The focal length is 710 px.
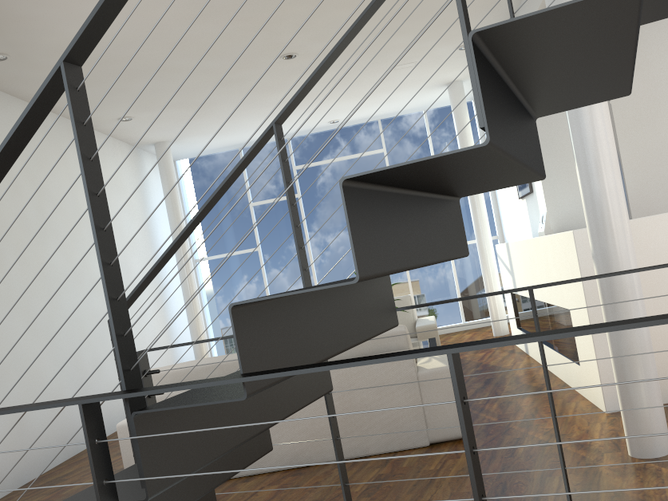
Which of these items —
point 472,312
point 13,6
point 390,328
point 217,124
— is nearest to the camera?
point 390,328

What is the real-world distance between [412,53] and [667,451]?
3788 millimetres

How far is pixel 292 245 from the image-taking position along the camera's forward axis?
7799mm

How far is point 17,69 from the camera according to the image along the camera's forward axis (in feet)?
14.2

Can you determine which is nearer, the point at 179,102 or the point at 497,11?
the point at 497,11

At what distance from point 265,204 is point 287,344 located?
21.4 ft

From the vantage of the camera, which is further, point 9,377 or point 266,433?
point 9,377

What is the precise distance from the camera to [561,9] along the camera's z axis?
3.35 feet

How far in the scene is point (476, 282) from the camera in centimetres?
759

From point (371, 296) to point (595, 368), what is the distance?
1746 millimetres

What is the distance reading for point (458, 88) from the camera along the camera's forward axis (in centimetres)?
659

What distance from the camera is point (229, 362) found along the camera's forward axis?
131 inches

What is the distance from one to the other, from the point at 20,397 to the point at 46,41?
2.03 metres

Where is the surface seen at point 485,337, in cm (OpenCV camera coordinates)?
(143, 82, 658)

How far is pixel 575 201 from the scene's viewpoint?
5040 mm

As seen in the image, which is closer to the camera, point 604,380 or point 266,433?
point 266,433

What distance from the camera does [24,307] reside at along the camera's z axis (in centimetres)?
441

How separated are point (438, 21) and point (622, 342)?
3037 mm

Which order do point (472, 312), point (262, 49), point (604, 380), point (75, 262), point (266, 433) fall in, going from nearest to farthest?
point (266, 433), point (604, 380), point (262, 49), point (75, 262), point (472, 312)

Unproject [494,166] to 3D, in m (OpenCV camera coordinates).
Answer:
(0.31, -0.16, 1.35)

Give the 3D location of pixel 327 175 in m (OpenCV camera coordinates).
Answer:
(-0.07, -0.82, 7.77)

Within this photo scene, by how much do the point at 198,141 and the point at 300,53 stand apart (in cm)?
246

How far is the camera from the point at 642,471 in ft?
7.66
